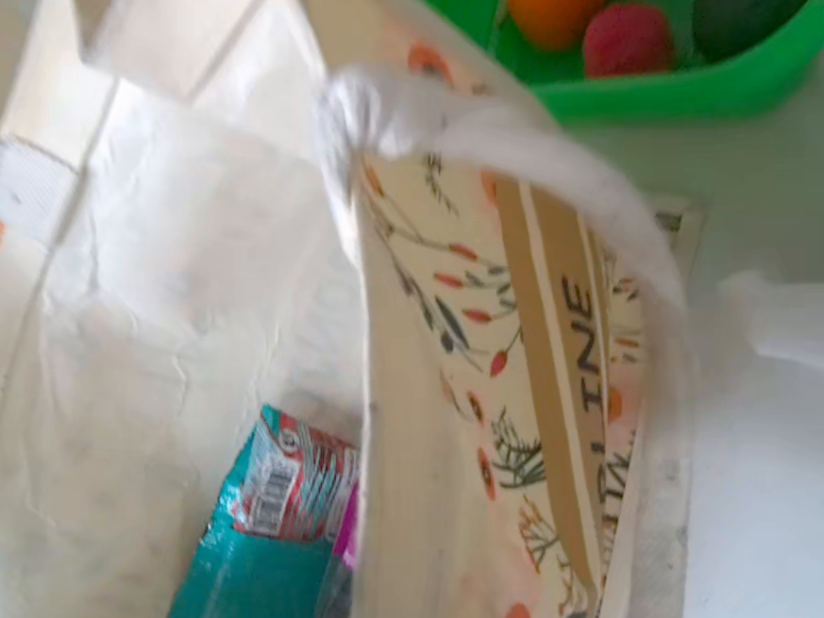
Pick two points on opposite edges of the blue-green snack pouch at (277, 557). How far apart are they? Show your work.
Physical span: about 6.4 cm
Opposite edges: (203, 536), (325, 572)
Span in the image = sqrt((325 - 203)^2 + (572 - 536)^2) = 127 px
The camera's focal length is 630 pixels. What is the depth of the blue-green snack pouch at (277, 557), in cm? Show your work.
Distance = focal length * physical span / span in the image = 630 * 6.4 / 127 = 31.7 cm
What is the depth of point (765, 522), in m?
0.306
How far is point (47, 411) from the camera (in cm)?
27.5
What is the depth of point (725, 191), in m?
0.351
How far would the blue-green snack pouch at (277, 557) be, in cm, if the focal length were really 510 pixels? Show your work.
Distance = focal length * physical span / span in the image = 510 * 6.4 / 127 = 25.7 cm
